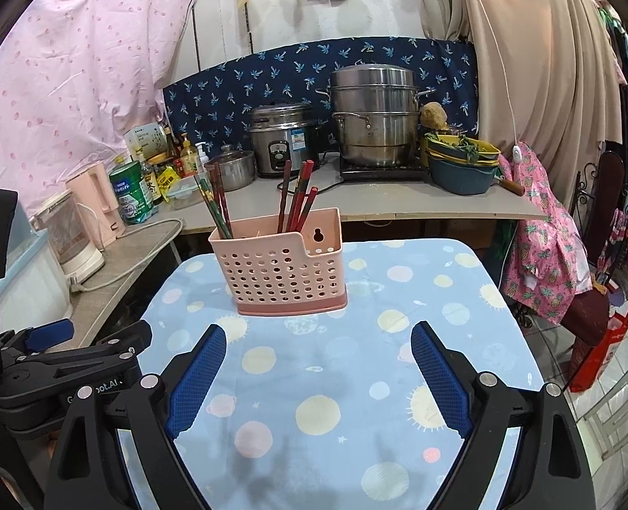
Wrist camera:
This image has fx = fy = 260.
* **deeper object, pixel (471, 373) vs pixel (395, 308):** pixel (395, 308)
* **deeper object, pixel (335, 278) vs pixel (483, 394):** pixel (335, 278)
* **deeper object, pixel (255, 42) vs pixel (187, 371):** pixel (255, 42)
* **depth of pixel (253, 172):** 89.5 cm
